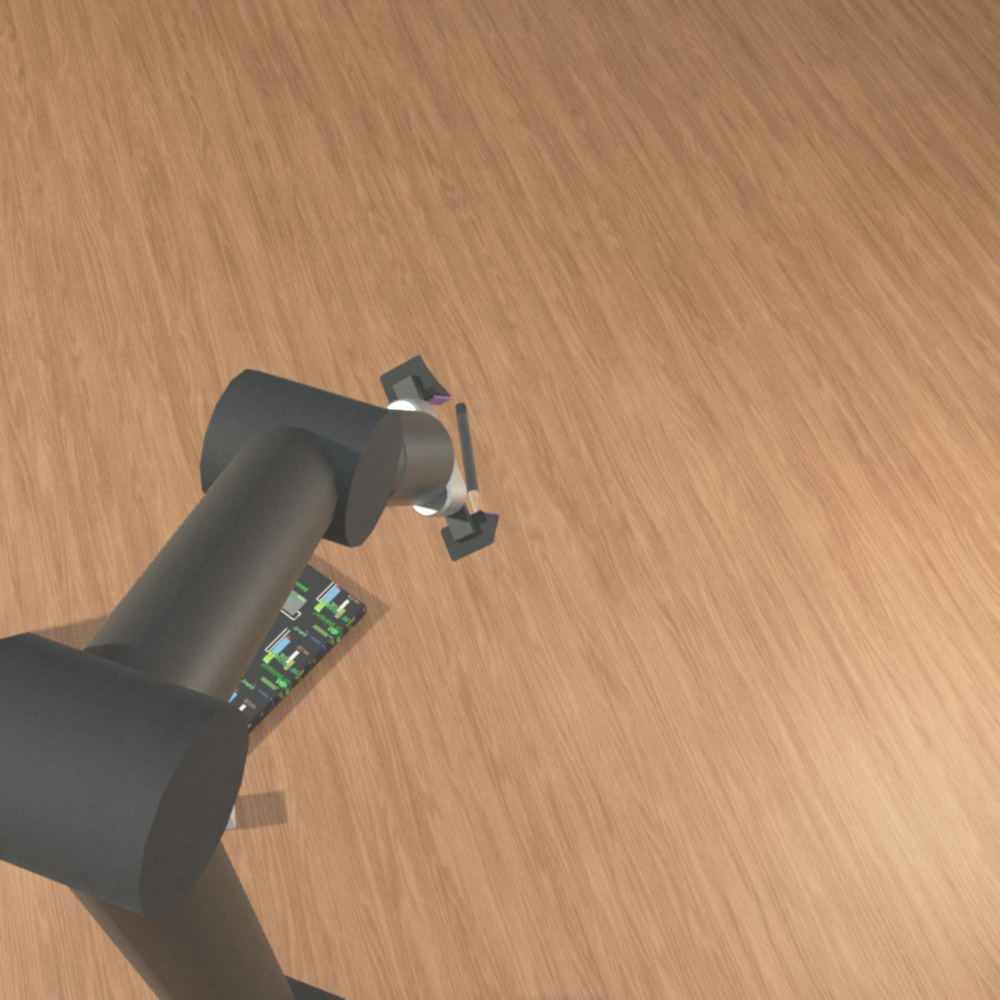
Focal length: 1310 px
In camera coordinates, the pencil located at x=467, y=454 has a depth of 1.1 meters.
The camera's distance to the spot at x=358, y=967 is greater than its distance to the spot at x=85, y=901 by 0.5 meters.
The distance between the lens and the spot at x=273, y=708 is 1.3 meters.
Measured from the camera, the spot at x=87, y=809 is 0.5 meters away.
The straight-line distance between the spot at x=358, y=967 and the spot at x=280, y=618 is 0.4 meters.
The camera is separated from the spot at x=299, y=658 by 1.3 meters.
